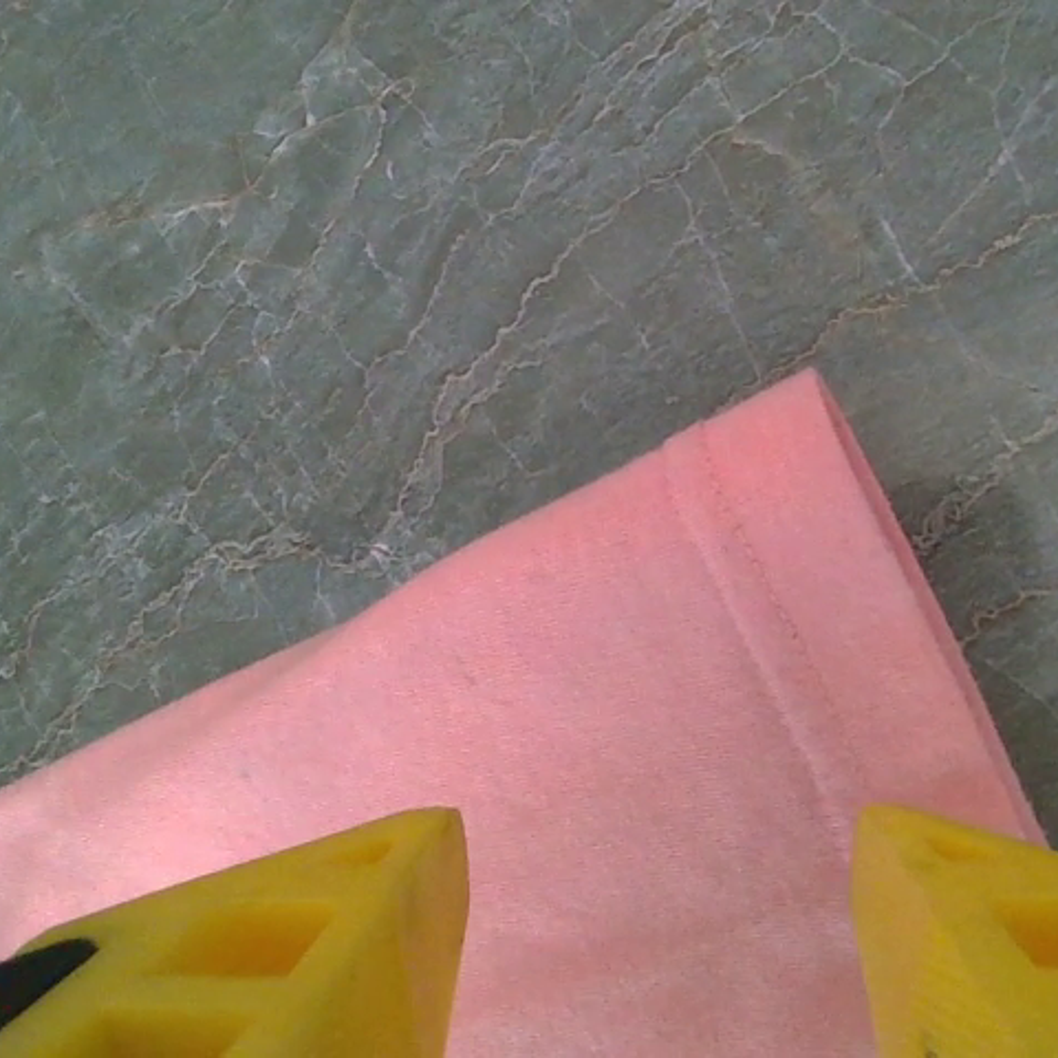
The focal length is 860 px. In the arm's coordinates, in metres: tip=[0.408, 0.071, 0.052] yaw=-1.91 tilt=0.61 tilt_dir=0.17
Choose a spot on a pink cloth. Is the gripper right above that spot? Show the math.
Pink cloth: pixel (662, 684)
Spot straight below the gripper: (710, 799)
Error right in the image ≈ -0.006 m
Error up in the image ≈ 0.015 m
Image right, in the arm's axes = (cos(yaw), sin(yaw)) = (cos(-1.91), sin(-1.91)) = (-0.333, -0.943)
Image up, in the arm's axes = (-sin(yaw), cos(yaw)) = (0.943, -0.333)
Move = error right * image right + error up * image up = -0.006 * (-0.333, -0.943) + 0.015 * (0.943, -0.333) = (0.016, 0.001) m
Target = tip + move = (0.408, 0.071) + (0.016, 0.001) = (0.424, 0.072) m
Length of the move = sqrt(0.016^2 + 0.001^2) = 0.016 m
Lined up (within 0.02 m)? 0.016 < 0.02, so yes
